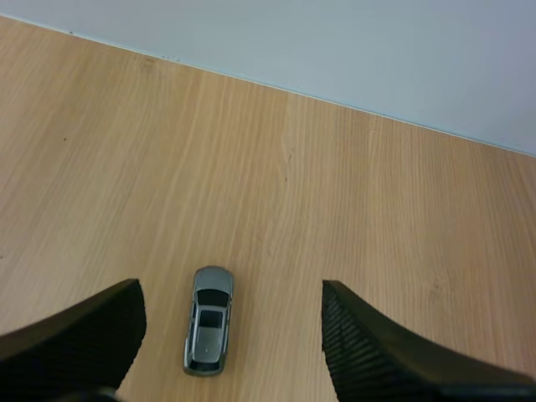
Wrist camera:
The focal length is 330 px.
<question>How much does the car measure along its longest side? No need to be exact.</question>
<answer>7 cm end to end.</answer>
<question>narrower than 1 cm, the car? Answer yes or no.</question>
<answer>no</answer>
<question>Tell me how far into the scene the car sits, measured from the camera. No need to be exact.</question>
<answer>About 19 cm.</answer>
